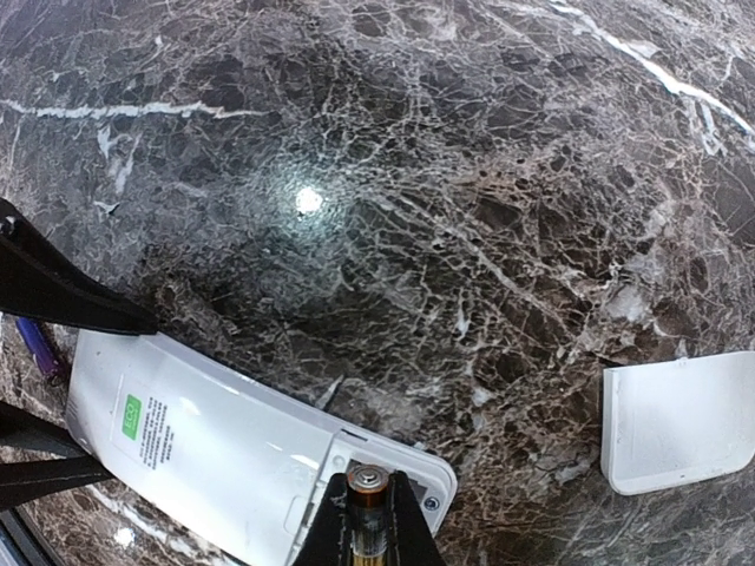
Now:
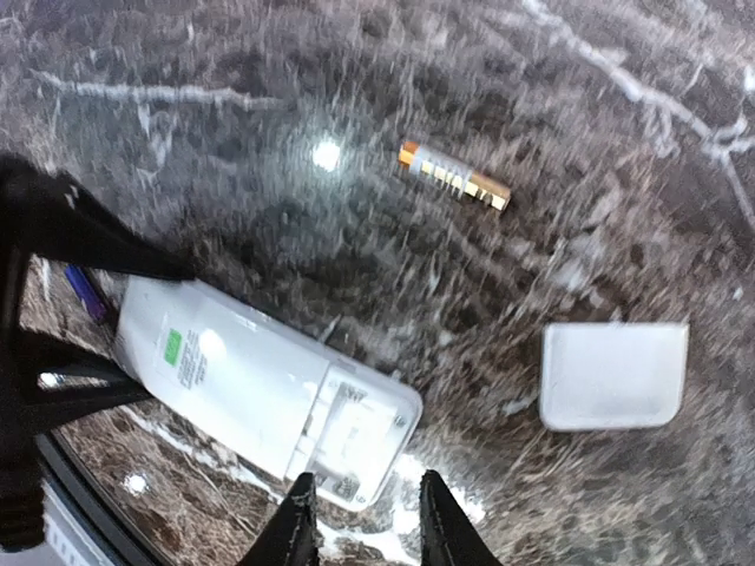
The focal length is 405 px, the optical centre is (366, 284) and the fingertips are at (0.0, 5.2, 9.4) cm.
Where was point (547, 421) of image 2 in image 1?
[613, 485]
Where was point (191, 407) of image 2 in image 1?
[158, 491]
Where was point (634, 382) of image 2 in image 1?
[706, 427]
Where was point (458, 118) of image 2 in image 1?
[477, 123]
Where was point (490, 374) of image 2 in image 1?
[538, 437]
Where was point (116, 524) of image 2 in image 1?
out of view
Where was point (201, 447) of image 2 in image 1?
[176, 534]
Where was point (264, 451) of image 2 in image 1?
[252, 546]
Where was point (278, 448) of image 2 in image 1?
[270, 543]
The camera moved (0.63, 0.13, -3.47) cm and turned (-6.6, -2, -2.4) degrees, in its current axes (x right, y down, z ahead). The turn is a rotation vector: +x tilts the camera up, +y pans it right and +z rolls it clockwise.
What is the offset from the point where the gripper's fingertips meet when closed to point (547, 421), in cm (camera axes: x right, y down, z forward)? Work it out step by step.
In image 1: (613, 485)
Lens distortion: too large to triangulate
Estimated depth ≈ 12.5 cm
Right of the camera ≈ 6.3 cm
Down from the camera ≈ 4.8 cm
From the fingertips = (right, down, depth) - fingertips = (6.3, 4.8, 12.5) - (0.0, 5.2, 9.4) = (6.3, -0.4, 3.1) cm
Between the fingers? no
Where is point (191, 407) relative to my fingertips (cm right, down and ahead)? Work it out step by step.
In image 1: (158, 491)
Lens distortion: too large to triangulate
Estimated depth ≈ 15.2 cm
Right of the camera ≈ -7.2 cm
Down from the camera ≈ 5.1 cm
From the fingertips = (right, down, depth) - fingertips = (-7.2, 5.1, 15.2) - (0.0, 5.2, 9.4) = (-7.2, -0.1, 5.8) cm
Between the fingers? no
